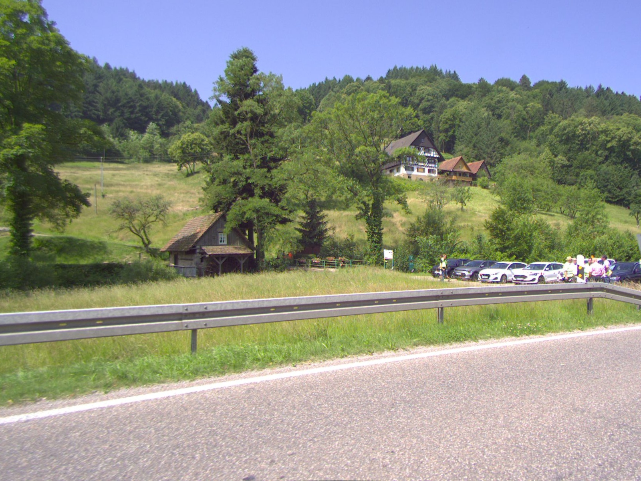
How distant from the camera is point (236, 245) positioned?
4087 centimetres

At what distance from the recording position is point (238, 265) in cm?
4060

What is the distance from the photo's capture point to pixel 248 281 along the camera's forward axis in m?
20.4

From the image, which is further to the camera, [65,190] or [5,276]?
[65,190]

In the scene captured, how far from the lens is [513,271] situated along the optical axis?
25364 mm

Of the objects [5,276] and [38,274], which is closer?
[5,276]

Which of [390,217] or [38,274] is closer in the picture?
[38,274]

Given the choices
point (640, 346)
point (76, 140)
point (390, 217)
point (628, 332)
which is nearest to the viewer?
point (640, 346)

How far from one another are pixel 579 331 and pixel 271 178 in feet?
111

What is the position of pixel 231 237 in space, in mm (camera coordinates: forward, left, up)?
(40970, 9058, 286)

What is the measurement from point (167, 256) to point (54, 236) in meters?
15.8

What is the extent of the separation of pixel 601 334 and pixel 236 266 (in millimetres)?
36489

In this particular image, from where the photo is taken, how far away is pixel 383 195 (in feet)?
162

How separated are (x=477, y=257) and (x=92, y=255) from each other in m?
42.8

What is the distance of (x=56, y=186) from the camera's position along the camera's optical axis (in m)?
32.0

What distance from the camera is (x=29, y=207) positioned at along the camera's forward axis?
31207 mm

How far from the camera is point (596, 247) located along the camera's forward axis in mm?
37880

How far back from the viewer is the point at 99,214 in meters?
68.8

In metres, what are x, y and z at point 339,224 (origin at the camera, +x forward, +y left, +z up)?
(65.76, -3.22, 2.56)

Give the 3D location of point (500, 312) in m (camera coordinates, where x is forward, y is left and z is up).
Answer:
(10.61, -4.97, -1.91)

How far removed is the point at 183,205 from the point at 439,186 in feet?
162

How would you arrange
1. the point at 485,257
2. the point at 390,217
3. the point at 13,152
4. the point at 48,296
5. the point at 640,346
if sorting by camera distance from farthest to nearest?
1. the point at 390,217
2. the point at 485,257
3. the point at 13,152
4. the point at 48,296
5. the point at 640,346

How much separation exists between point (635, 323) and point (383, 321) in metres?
5.24
